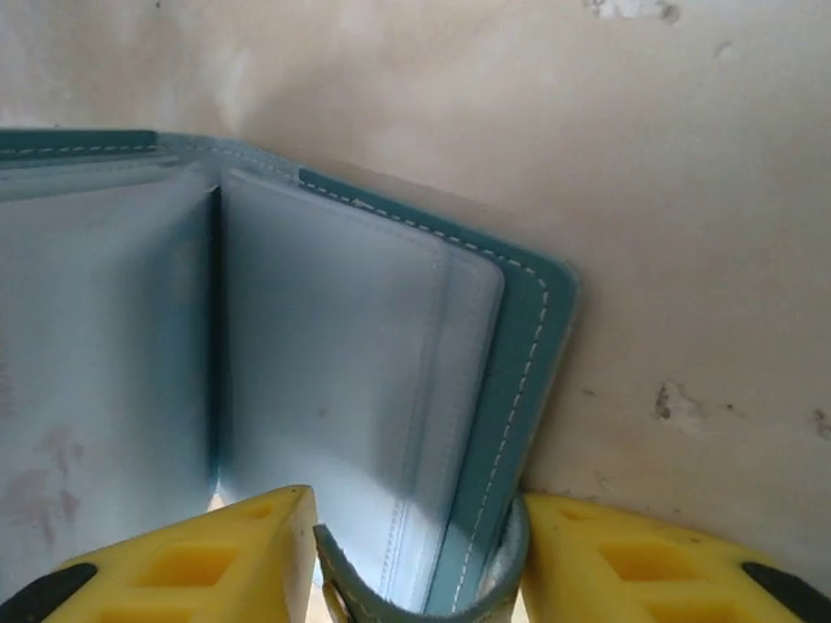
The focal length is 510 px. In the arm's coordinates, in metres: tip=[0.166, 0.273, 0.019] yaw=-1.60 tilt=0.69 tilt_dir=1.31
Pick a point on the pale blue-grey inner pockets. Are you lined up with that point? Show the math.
Pale blue-grey inner pockets: pixel (338, 390)
Spot straight below the gripper: (419, 509)
Offset right in the picture ~ -0.022 m
Offset up in the picture ~ 0.016 m
Picture right, in the arm's axes = (cos(yaw), sin(yaw)) = (cos(-1.60), sin(-1.60)) = (-0.029, -1.000)
Picture up, in the arm's axes = (-sin(yaw), cos(yaw)) = (1.000, -0.029)
Move = offset right * picture right + offset up * picture up = -0.022 * (-0.029, -1.000) + 0.016 * (1.000, -0.029) = (0.017, 0.022) m
Goal = tip + move = (0.166, 0.273) + (0.017, 0.022) = (0.183, 0.295) m
Distance to move = sqrt(0.017**2 + 0.022**2) = 0.028 m
Lined up (within 0.02 m)? 0.028 >= 0.02, so no
